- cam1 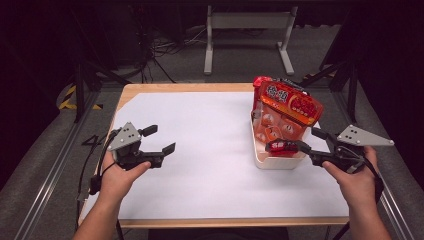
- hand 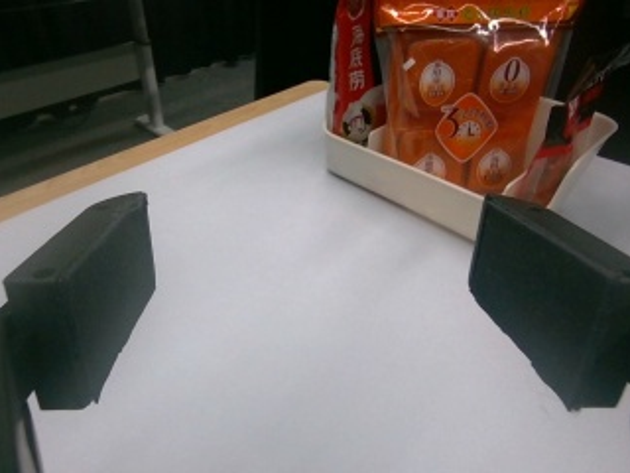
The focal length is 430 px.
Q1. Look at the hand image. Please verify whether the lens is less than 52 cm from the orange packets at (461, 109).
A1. yes

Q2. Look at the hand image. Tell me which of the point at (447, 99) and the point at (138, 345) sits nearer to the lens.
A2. point at (138, 345)

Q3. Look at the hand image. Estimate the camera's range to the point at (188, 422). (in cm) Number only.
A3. 24.4

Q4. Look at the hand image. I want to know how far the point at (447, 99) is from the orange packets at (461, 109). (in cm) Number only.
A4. 1.7

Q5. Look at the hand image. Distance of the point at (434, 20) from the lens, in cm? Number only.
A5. 35.6

